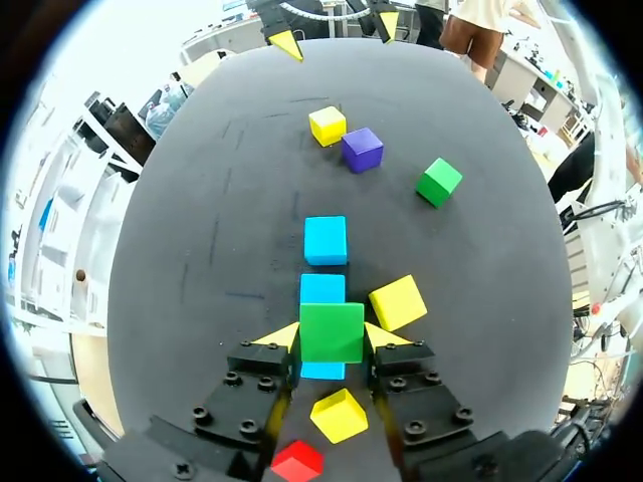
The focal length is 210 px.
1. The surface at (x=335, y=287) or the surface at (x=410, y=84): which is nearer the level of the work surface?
the surface at (x=410, y=84)
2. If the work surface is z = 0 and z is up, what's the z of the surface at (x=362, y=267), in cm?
0.0 centimetres
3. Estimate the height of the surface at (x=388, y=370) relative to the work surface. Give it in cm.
9.7 centimetres
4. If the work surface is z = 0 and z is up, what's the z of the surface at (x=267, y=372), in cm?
9.9 centimetres
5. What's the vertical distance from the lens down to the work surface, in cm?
17.3 centimetres
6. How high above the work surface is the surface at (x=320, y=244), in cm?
3.0 centimetres
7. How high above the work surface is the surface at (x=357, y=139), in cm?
2.9 centimetres
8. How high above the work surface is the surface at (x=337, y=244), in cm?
3.0 centimetres
